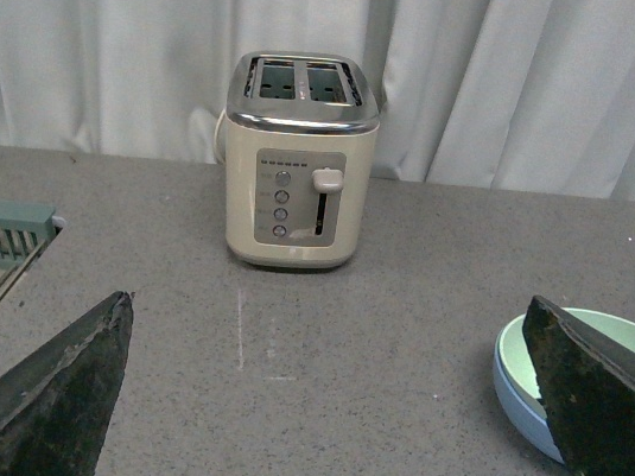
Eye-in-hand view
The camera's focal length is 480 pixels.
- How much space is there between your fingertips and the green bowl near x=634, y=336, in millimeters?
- About 418 mm.
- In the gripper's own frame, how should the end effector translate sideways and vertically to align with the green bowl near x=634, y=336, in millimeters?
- 288 mm to the right, then 214 mm down.
